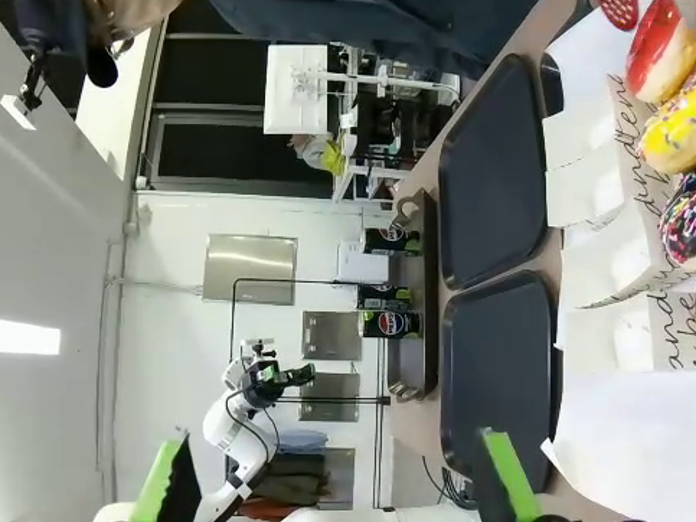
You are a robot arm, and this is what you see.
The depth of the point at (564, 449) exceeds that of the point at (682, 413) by 0.121 metres.
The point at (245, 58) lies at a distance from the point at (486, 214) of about 4.023 metres.
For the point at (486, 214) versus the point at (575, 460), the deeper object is the point at (486, 214).
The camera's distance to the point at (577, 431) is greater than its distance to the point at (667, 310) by 0.123 metres.
